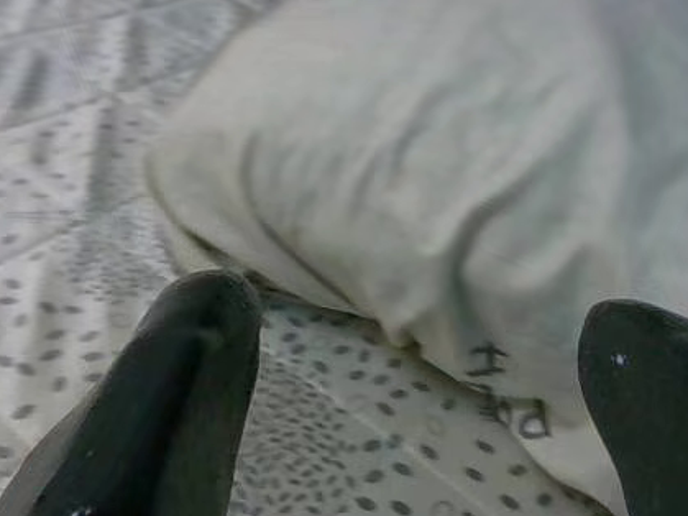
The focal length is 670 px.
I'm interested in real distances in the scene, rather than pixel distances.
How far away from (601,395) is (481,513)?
18.7 centimetres

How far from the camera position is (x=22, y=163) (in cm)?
38.0

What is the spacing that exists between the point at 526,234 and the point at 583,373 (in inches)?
5.36

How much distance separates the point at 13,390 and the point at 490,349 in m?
0.191

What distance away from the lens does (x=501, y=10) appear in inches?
10.69

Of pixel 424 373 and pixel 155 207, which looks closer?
pixel 424 373

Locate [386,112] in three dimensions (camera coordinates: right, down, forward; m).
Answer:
(0.017, -0.055, 0.255)

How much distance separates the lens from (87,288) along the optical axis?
1.045ft

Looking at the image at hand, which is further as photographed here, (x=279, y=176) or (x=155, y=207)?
(x=155, y=207)

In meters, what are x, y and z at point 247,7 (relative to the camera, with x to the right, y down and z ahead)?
(-0.081, -0.212, 0.580)

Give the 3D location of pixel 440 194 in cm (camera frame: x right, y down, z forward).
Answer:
(3.6, -2.3, 24.4)

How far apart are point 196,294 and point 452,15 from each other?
0.725 feet

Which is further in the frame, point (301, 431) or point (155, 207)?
point (155, 207)

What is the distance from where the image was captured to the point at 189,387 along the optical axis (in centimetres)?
7.2

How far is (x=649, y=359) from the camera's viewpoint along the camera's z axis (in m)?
0.081

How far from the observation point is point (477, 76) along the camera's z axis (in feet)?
0.831

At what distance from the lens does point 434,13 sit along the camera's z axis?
0.276 m

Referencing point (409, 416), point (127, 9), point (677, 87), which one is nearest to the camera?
point (677, 87)

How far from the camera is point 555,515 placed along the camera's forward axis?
266 mm

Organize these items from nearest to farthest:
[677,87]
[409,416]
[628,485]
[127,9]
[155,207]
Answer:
[628,485], [677,87], [409,416], [155,207], [127,9]

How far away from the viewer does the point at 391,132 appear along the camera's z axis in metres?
0.253

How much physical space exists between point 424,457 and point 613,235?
121 mm

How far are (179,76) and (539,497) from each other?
36.2 centimetres
